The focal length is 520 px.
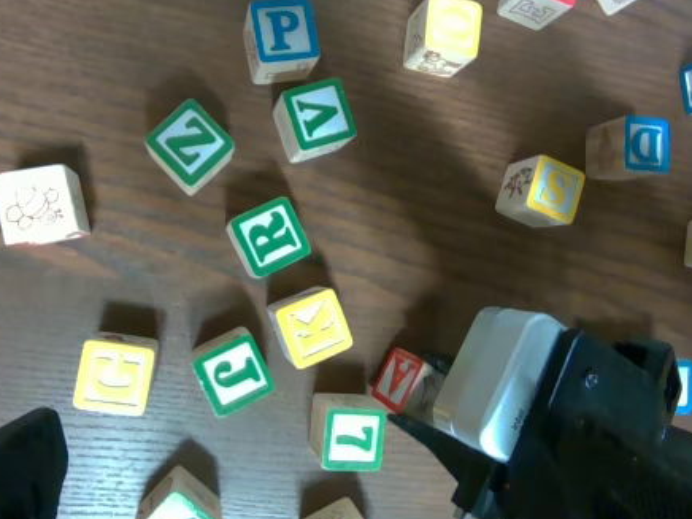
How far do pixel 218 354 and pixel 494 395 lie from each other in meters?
0.134

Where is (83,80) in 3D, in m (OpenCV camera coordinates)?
(-0.129, -0.088, 0.243)

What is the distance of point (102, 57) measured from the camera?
246 millimetres

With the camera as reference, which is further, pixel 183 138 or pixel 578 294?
pixel 578 294

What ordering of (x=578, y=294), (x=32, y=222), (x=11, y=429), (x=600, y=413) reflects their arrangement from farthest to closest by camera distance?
(x=578, y=294) > (x=32, y=222) > (x=600, y=413) > (x=11, y=429)

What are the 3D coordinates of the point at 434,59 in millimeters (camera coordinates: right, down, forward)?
(46, -105, 275)

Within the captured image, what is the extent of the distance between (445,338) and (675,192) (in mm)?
184

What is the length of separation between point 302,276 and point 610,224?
0.197 meters

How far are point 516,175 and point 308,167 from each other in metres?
0.117

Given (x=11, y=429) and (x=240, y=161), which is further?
(x=240, y=161)

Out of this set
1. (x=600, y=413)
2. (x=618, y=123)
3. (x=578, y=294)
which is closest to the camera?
(x=600, y=413)

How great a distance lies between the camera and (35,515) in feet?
0.278

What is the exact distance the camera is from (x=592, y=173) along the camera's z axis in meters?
0.320

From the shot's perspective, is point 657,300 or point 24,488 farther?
point 657,300

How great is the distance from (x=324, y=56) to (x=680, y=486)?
256 millimetres

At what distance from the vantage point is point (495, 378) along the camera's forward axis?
0.142 metres

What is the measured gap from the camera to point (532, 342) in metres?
0.142

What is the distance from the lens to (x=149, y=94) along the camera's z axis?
0.252 meters

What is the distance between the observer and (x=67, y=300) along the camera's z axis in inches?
9.43

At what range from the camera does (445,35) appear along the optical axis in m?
0.266

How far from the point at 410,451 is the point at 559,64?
246 mm

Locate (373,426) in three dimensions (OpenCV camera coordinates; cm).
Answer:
(1.3, 8.1, 25.1)

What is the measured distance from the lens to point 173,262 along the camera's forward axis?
25.4 cm
